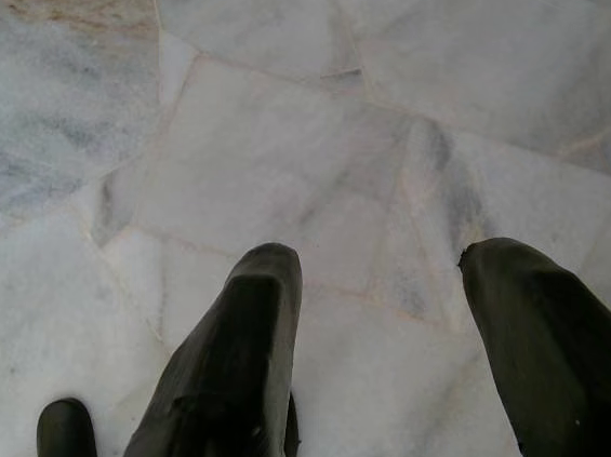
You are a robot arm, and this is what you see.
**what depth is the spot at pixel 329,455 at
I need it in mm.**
595 millimetres

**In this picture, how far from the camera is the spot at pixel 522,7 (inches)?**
31.4 inches

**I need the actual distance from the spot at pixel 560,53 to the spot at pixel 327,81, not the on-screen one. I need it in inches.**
17.8 inches

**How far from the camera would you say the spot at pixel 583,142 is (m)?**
0.707 metres

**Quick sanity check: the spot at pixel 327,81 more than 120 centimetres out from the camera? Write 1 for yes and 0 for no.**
0

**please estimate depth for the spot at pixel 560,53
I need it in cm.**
77.7 centimetres

